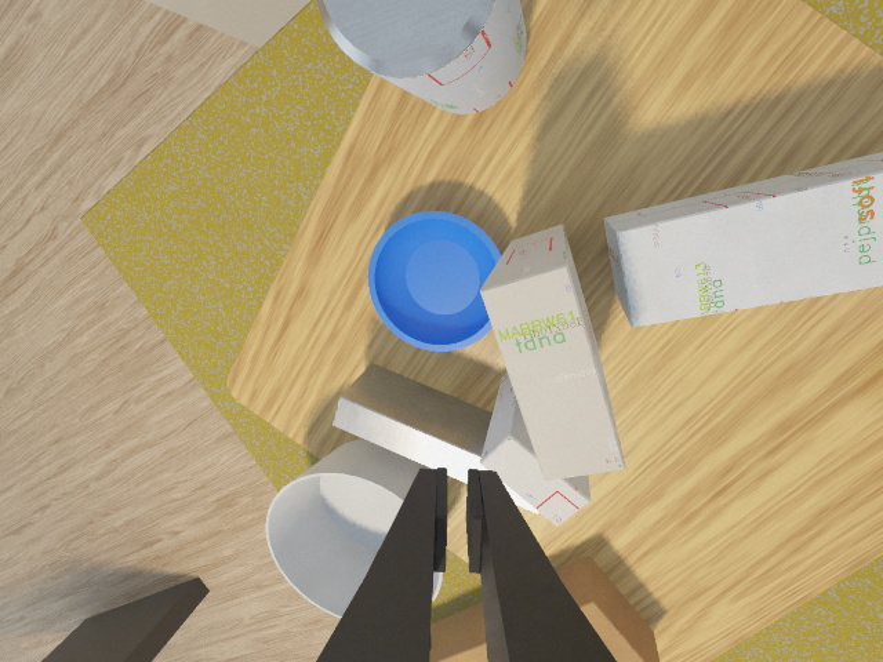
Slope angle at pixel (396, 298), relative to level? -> Approx. 43 deg
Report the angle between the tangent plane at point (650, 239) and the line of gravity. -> Approx. 90 deg
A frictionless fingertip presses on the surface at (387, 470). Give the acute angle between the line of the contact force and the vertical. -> Approx. 79 deg
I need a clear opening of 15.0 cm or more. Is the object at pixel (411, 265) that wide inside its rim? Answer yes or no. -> No
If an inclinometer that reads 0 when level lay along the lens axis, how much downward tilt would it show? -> Approx. 67 deg
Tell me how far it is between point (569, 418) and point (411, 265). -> Approx. 16.2 cm
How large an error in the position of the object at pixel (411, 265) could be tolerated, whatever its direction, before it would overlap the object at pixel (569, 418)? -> Approx. 0.5 cm
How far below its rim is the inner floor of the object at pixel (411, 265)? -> Approx. 1.8 cm
